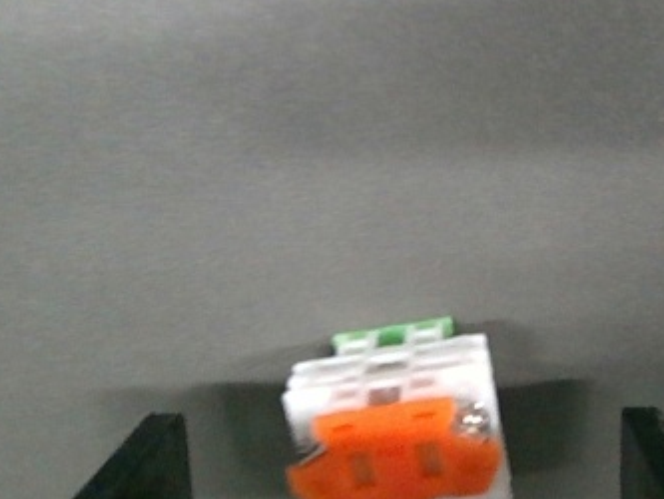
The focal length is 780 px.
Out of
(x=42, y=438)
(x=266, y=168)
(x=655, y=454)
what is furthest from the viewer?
(x=42, y=438)

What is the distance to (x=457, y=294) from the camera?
0.503 feet

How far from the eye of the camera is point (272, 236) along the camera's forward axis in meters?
0.154

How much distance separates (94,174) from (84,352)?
0.039m

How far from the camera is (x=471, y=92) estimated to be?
13.7cm

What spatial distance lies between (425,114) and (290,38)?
0.091ft

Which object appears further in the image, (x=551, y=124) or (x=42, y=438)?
(x=42, y=438)

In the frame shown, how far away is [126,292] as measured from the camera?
0.533 ft

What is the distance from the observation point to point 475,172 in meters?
0.143

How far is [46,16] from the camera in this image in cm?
14.3

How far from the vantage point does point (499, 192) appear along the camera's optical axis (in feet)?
0.472

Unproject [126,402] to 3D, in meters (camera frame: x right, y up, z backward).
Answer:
(-0.042, -0.031, -0.173)

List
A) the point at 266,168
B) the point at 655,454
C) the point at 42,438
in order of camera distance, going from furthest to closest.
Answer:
the point at 42,438 > the point at 266,168 > the point at 655,454

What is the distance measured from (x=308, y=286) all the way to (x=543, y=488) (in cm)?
6.8

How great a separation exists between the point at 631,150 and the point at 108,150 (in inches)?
3.85

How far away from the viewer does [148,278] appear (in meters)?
0.161

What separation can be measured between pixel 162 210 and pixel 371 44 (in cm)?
5.2

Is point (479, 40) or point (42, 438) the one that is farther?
point (42, 438)

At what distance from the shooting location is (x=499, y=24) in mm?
132

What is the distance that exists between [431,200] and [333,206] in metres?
0.019

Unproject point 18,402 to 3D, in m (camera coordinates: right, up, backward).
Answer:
(-0.064, -0.031, -0.176)

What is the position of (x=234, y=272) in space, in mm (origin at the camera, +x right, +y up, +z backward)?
(-19, -4, -158)
